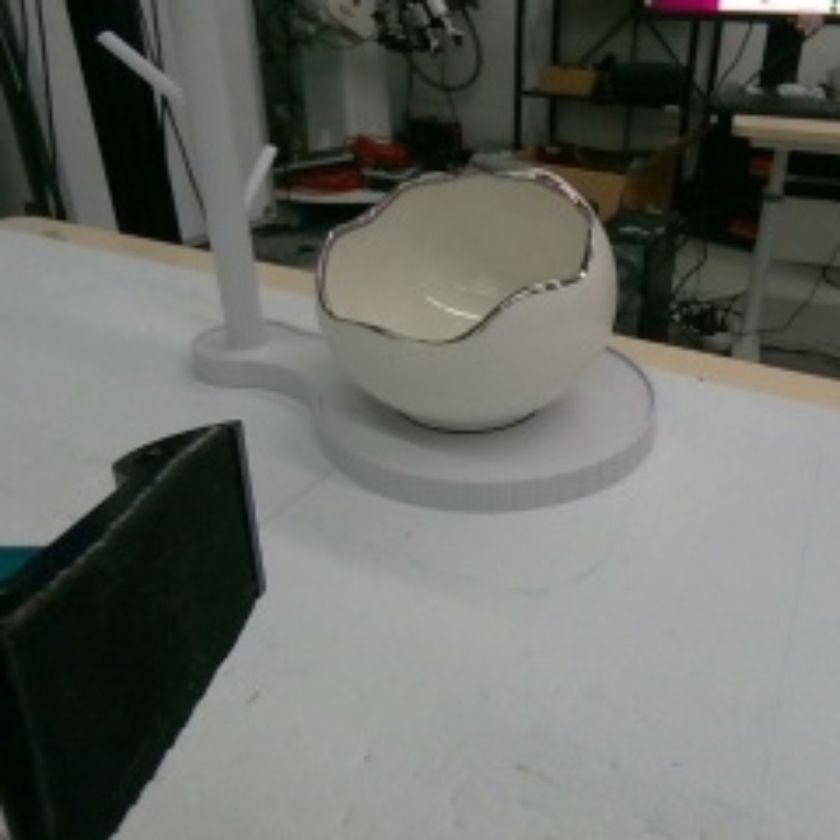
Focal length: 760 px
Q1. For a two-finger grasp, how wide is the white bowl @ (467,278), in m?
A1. 0.126 meters, roughly.

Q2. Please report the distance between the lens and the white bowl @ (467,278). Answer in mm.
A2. The camera is 388 millimeters from the white bowl @ (467,278).

